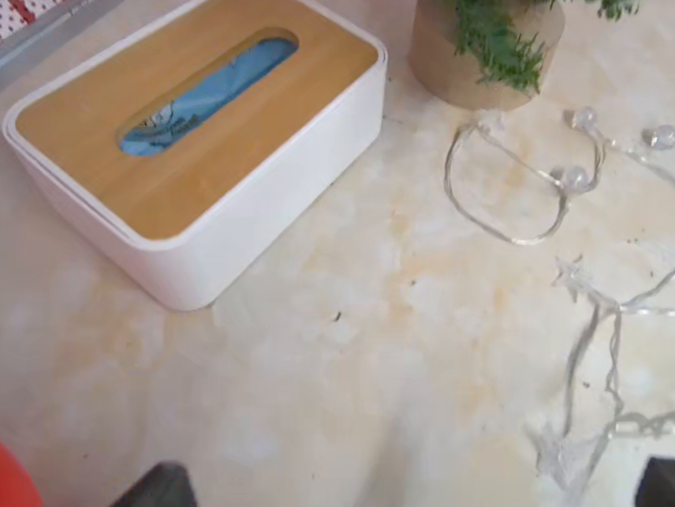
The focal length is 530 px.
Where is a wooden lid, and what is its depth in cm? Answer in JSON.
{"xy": [160, 191], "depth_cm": 24.9}
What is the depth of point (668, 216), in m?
0.35
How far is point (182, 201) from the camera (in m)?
0.25
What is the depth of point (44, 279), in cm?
28.0
